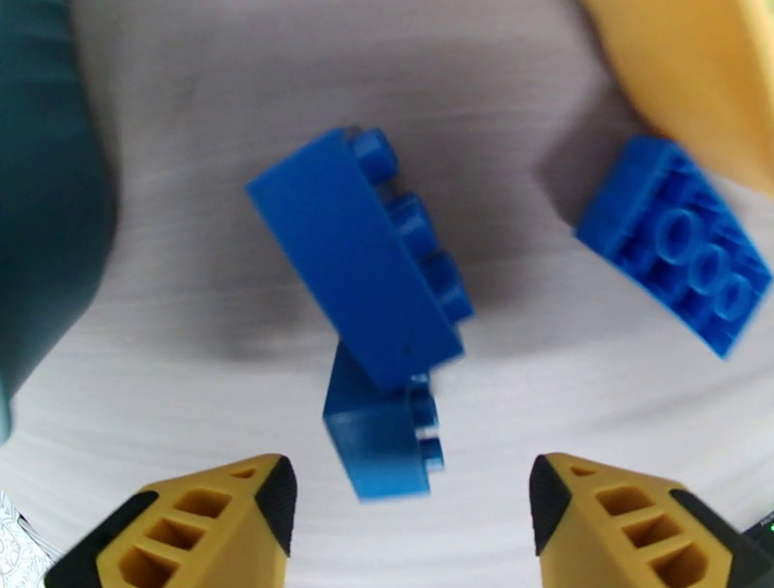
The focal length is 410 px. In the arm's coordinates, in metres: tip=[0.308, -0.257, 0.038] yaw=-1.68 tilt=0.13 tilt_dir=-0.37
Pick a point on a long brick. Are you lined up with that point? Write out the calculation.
Long brick: at (363, 257)
Spot straight below the gripper: (408, 487)
Error right in the picture ≈ -0.008 m
Error up in the picture ≈ 0.057 m
Picture right, in the arm's axes = (cos(yaw), sin(yaw)) = (cos(-1.68), sin(-1.68)) = (-0.109, -0.994)
Picture up, in the arm's axes = (-sin(yaw), cos(yaw)) = (0.994, -0.109)
Move = error right * picture right + error up * picture up = -0.008 * (-0.109, -0.994) + 0.057 * (0.994, -0.109) = (0.058, 0.002) m
Goal = tip + move = (0.308, -0.257) + (0.058, 0.002) = (0.366, -0.255) m
Length of the move = sqrt(0.058^2 + 0.002^2) = 0.058 m
Lined up (within 0.02 m)? 0.058 >= 0.02, so no
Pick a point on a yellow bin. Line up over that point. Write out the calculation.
Yellow bin: at (697, 69)
Spot straight below the gripper: (408, 487)
Error right in the picture ≈ 0.047 m
Error up in the picture ≈ 0.096 m
Picture right, in the arm's axes = (cos(yaw), sin(yaw)) = (cos(-1.68), sin(-1.68)) = (-0.109, -0.994)
Picture up, in the arm's axes = (-sin(yaw), cos(yaw)) = (0.994, -0.109)
Move = error right * picture right + error up * picture up = 0.047 * (-0.109, -0.994) + 0.096 * (0.994, -0.109) = (0.090, -0.057) m
Goal = tip + move = (0.308, -0.257) + (0.090, -0.057) = (0.398, -0.314) m
Length of the move = sqrt(0.090^2 + (-0.057)^2) = 0.107 m
Lined up to begin with (within 0.02 m)? 0.107 >= 0.02, so no
